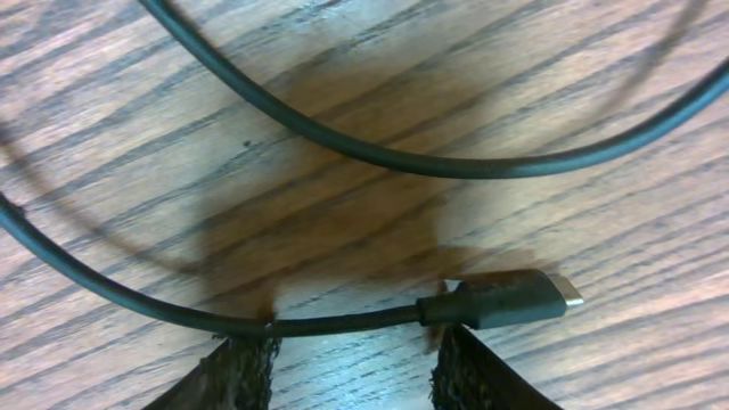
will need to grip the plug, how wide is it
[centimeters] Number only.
1.3
